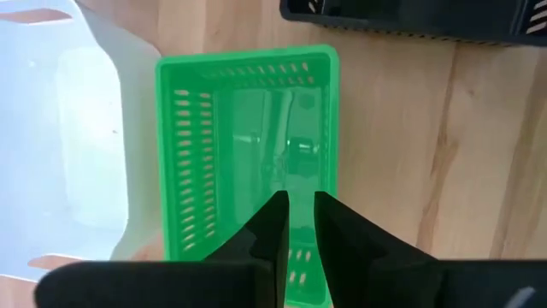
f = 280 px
Suppose the robot wants the black basket near (483, 21) dead centre in its view. Should it rotate the camera right or left? -> right
Which half of a mirrored copy of this photo contains the part of the black basket near (483, 21), right or left? -> left
